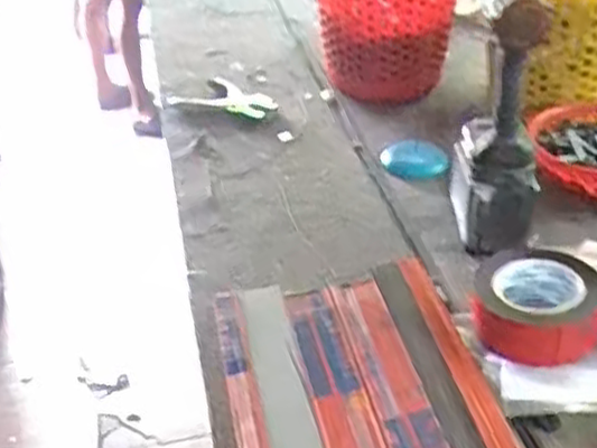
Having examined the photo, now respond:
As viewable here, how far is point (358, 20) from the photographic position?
1180mm

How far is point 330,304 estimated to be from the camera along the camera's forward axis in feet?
2.735

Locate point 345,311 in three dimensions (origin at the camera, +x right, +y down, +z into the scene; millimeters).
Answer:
(47, 87, 814)

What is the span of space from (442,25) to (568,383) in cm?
65.1

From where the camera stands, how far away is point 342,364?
74.9 cm

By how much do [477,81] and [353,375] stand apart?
67.1 cm

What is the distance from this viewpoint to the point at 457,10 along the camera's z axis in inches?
48.82

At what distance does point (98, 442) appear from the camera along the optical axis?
6.788 feet

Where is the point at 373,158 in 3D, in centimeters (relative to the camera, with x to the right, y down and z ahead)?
(10.1, -8.8, 110.9)

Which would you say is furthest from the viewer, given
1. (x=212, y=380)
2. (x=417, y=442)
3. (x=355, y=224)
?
(x=355, y=224)

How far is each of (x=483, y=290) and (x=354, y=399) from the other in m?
0.175

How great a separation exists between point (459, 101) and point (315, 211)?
12.63 inches

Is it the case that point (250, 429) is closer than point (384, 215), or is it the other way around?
point (250, 429)

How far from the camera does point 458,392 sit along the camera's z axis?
27.64 inches

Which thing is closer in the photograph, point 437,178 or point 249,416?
point 249,416

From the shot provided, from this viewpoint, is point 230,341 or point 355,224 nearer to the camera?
point 230,341

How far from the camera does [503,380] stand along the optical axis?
0.731 metres

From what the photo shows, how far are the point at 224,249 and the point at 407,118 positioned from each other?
0.381 meters

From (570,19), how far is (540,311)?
1.442ft

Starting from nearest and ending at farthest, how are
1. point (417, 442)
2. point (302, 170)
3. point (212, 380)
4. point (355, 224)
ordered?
point (417, 442)
point (212, 380)
point (355, 224)
point (302, 170)

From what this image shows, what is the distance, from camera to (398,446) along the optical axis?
67.4 cm

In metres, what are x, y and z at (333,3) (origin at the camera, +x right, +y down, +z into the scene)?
(0.049, -0.309, 1.155)

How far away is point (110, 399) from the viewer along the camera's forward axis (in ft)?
7.010
